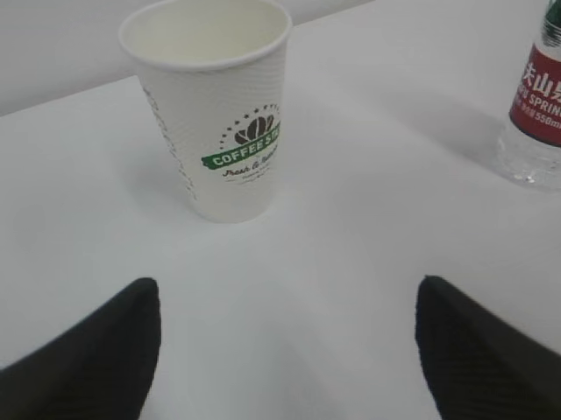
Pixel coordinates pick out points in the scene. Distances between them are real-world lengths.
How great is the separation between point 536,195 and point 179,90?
0.786ft

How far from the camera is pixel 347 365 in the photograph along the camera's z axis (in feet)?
0.69

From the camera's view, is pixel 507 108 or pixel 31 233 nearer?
pixel 31 233

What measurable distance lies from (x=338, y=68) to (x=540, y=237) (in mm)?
250

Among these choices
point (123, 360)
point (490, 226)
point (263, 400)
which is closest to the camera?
point (123, 360)

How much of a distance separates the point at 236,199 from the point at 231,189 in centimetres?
1.1

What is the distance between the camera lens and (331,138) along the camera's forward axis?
13.68 inches

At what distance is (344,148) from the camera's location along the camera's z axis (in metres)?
0.34

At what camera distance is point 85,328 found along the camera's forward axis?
85 mm

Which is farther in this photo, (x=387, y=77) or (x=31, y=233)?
(x=387, y=77)

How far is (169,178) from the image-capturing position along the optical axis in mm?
319

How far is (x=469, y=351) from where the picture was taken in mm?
83

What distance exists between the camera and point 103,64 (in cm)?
42.9

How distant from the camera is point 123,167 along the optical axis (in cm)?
33.0

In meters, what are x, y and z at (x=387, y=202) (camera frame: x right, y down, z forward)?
(0.072, 0.005, 0.292)

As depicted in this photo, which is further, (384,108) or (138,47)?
(384,108)

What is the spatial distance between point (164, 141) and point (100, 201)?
0.249ft

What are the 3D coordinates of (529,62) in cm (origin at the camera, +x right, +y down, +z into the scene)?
(15.3, -8.2, 26.8)

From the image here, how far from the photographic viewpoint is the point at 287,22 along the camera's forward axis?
219 millimetres

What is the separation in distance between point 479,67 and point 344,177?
0.701ft

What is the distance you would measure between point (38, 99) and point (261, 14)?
27.8cm

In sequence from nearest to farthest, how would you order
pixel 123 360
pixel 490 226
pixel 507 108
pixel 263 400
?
pixel 123 360 < pixel 263 400 < pixel 490 226 < pixel 507 108

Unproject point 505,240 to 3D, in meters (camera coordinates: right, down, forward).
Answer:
(0.136, 0.027, 0.263)
